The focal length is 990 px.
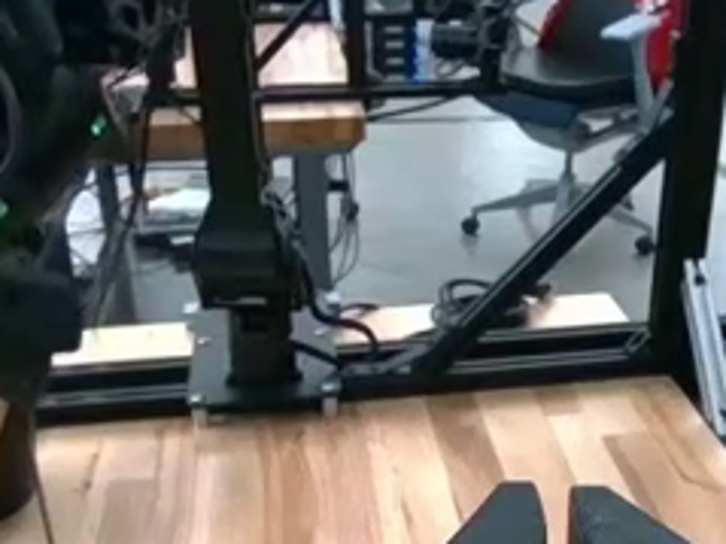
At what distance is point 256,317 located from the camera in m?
0.818

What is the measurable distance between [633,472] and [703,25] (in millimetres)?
330

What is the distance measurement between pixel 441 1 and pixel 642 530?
232.2 centimetres

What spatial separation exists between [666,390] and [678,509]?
0.165 m

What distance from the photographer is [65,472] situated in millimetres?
757

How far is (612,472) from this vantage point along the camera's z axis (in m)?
0.713

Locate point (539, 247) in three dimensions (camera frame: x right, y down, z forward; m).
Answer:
(0.153, -0.020, 0.842)

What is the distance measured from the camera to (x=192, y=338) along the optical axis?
0.925 m

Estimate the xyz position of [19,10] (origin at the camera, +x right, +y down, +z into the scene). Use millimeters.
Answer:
(-123, -94, 384)

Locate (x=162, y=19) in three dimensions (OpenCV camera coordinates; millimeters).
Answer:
(-87, -110, 462)

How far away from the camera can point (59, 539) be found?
68.3cm

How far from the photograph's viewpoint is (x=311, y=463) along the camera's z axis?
0.752 meters

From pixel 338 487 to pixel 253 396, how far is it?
13.2cm

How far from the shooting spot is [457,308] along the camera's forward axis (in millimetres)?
917

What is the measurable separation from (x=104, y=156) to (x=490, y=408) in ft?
1.466

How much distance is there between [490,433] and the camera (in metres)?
0.772

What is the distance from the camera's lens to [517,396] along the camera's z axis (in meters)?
0.825
